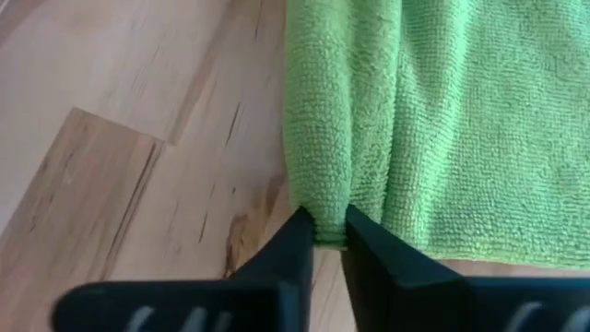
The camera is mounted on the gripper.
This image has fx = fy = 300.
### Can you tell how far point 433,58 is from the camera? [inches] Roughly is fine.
5

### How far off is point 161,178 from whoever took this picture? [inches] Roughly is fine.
4

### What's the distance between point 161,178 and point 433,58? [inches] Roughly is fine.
5

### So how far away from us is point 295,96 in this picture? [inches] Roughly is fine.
4

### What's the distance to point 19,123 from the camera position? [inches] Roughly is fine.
4

